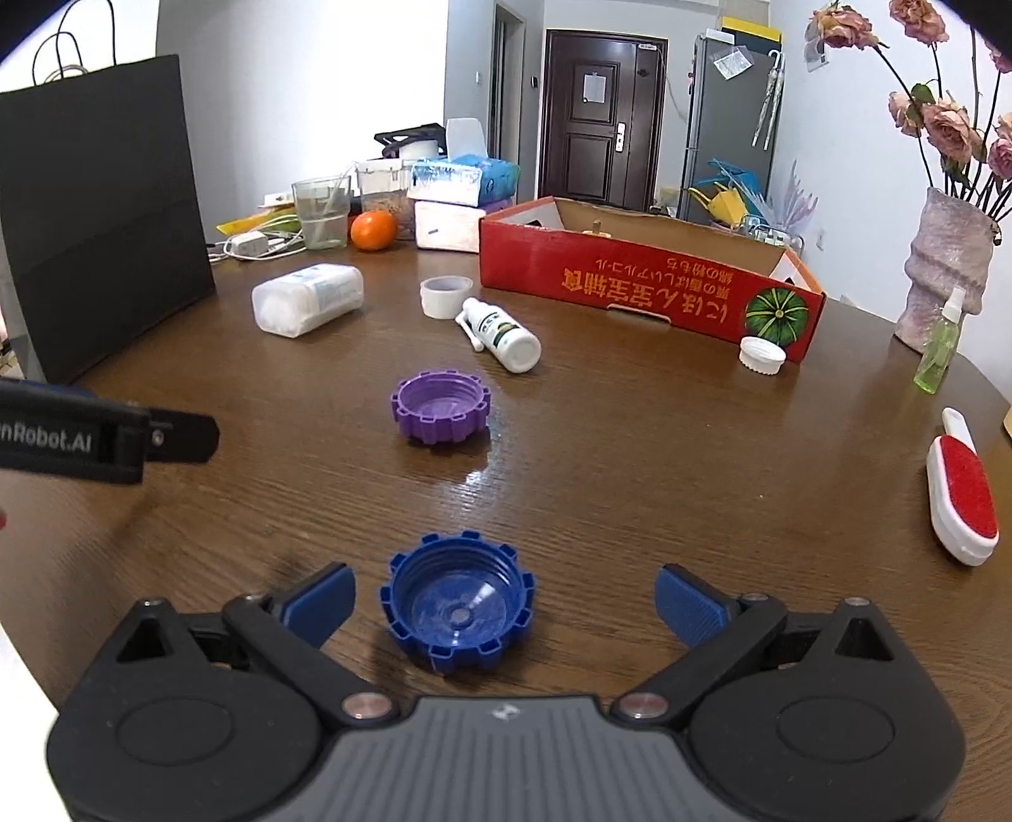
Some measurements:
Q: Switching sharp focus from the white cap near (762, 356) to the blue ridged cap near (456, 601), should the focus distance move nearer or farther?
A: Nearer.
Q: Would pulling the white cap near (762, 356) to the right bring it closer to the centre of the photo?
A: No.
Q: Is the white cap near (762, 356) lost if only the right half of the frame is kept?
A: No.
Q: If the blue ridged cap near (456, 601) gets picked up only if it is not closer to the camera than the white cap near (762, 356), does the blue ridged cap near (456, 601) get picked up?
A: No.
